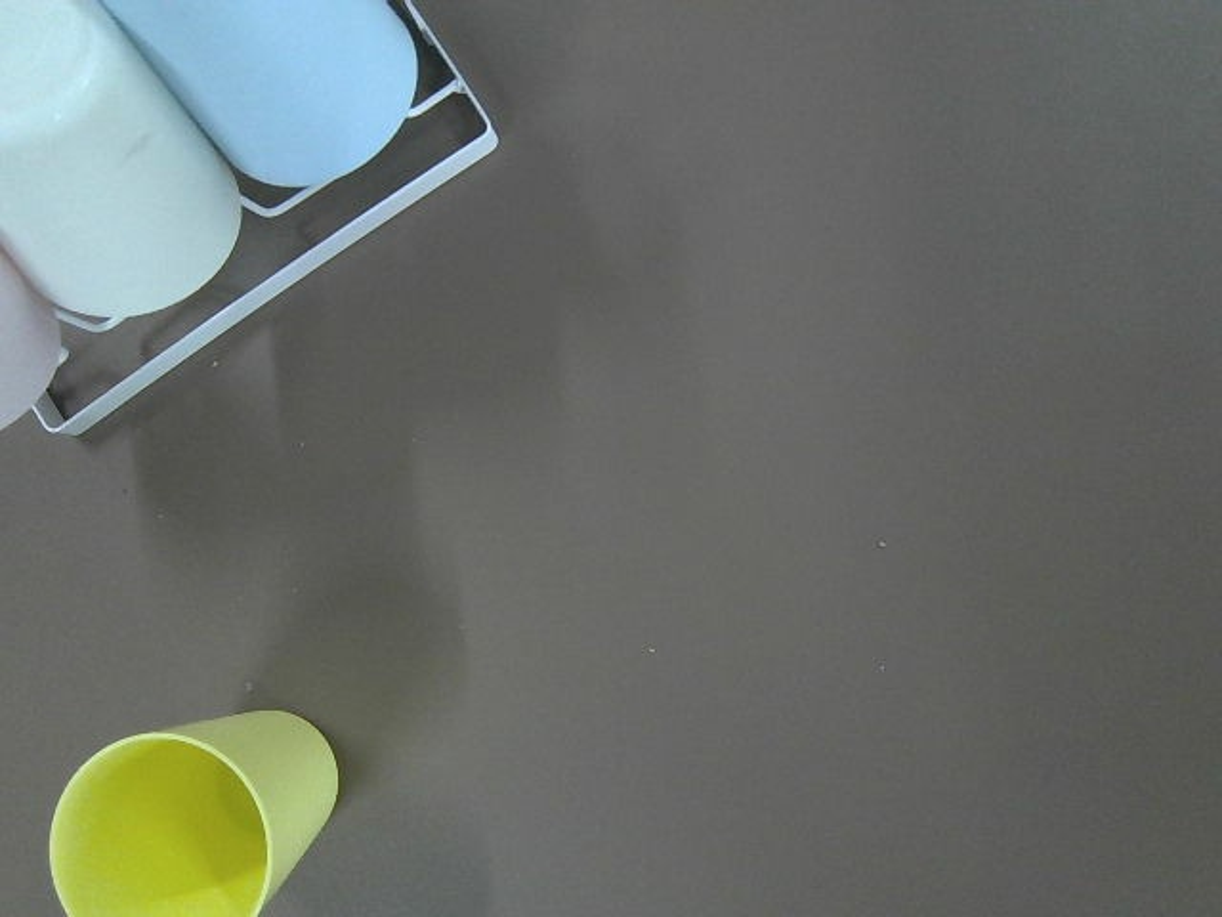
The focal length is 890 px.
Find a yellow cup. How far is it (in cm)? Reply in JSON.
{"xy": [193, 820], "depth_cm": 34.1}
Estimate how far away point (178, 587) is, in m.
0.371
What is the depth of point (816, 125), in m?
0.361
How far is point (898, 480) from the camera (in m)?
0.351
